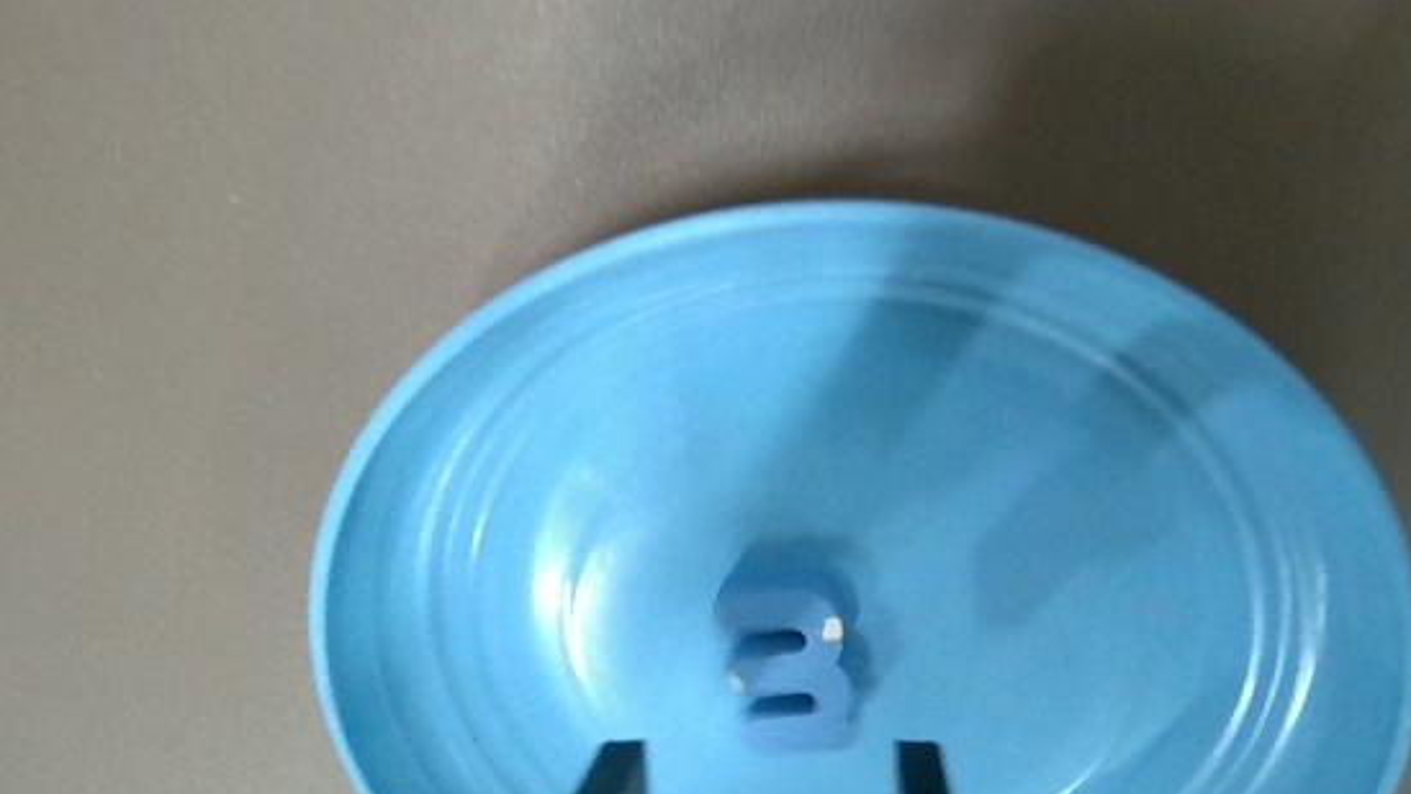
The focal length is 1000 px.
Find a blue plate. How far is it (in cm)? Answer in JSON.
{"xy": [415, 438], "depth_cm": 16.9}
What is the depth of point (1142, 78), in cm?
15.3
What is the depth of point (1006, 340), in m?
0.16
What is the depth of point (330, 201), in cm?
17.3
